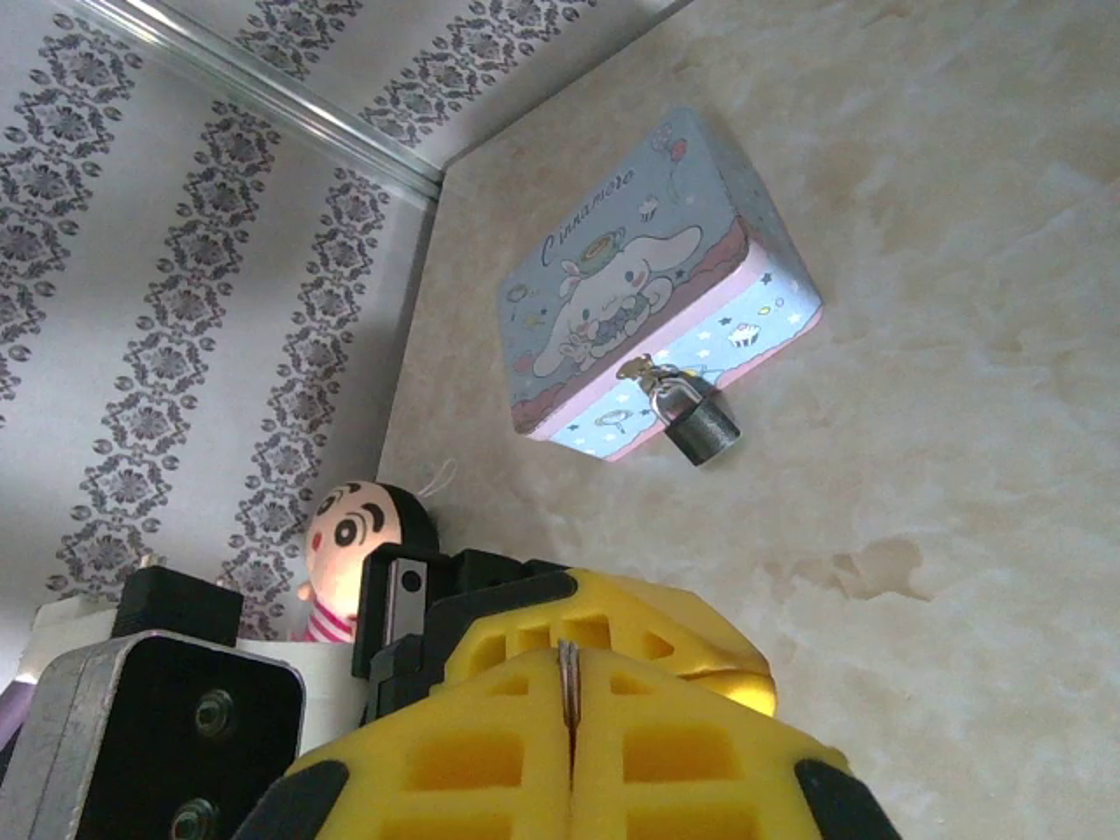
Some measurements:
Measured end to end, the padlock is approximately 5cm.
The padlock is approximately 3cm in width.
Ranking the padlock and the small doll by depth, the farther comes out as the small doll.
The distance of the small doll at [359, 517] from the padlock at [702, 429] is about 28cm.
